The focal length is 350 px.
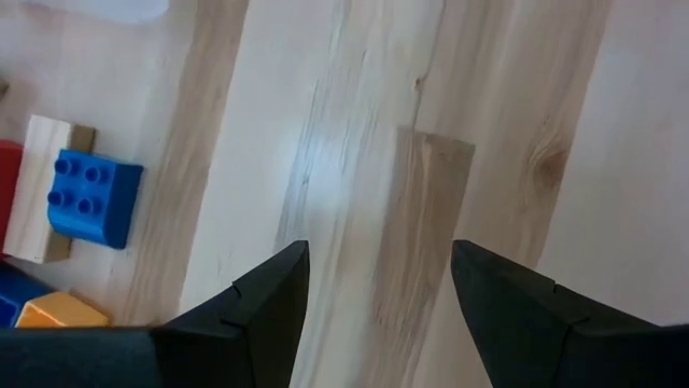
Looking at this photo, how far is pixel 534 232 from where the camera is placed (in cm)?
17.1

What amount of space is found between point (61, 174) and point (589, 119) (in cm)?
25.9

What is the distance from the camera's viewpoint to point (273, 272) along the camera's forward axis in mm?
82

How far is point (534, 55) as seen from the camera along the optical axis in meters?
0.17

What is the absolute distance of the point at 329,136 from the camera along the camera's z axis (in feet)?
0.59

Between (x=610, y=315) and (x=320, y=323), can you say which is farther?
(x=320, y=323)

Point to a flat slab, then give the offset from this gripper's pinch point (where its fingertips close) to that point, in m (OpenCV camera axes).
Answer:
(42,188), offset (-0.168, -0.024, 0.069)

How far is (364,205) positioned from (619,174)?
124mm

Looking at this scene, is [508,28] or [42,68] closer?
[508,28]

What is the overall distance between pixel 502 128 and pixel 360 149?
71mm

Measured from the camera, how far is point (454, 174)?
0.571 feet

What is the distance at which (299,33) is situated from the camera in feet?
0.59

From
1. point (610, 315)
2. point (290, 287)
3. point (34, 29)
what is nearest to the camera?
point (610, 315)

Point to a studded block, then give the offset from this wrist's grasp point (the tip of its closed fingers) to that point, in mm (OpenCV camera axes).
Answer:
(95, 199), offset (-135, -18, 62)

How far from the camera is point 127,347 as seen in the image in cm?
3.6

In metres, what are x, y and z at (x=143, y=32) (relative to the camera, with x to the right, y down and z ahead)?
(-0.111, -0.089, 0.188)

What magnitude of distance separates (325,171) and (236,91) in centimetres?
6.4

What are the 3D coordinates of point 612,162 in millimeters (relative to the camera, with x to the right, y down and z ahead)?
(128, -17, 167)

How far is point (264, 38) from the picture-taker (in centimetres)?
18.1
